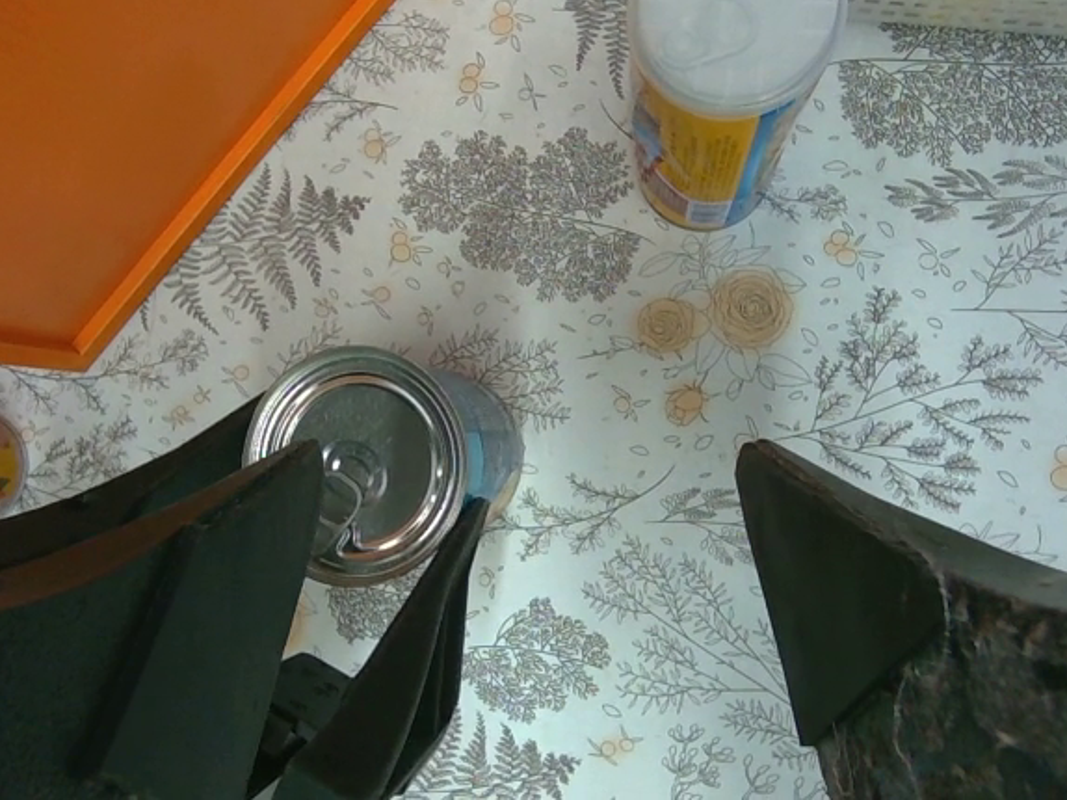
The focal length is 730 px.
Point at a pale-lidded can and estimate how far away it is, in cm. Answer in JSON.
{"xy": [419, 441], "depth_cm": 25.2}
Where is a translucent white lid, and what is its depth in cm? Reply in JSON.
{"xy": [737, 19], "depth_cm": 22.0}
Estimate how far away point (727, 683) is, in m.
0.335
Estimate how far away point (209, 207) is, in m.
0.392
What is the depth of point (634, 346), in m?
0.357
